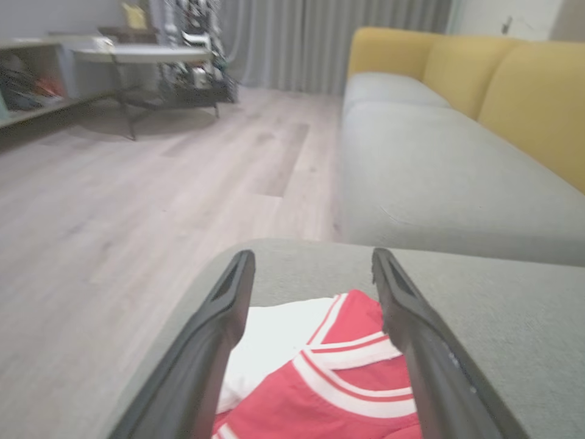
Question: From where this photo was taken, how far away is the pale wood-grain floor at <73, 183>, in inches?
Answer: 51.3 inches

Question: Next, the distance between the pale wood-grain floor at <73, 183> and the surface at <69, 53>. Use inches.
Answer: 39.0 inches

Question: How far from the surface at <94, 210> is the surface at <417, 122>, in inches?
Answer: 47.7 inches

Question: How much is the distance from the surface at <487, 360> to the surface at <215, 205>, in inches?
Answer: 41.9 inches

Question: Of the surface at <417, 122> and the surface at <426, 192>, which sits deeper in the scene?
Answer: the surface at <417, 122>

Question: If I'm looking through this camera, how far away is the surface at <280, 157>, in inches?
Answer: 64.4 inches

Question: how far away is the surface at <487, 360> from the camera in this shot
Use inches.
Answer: 10.3 inches

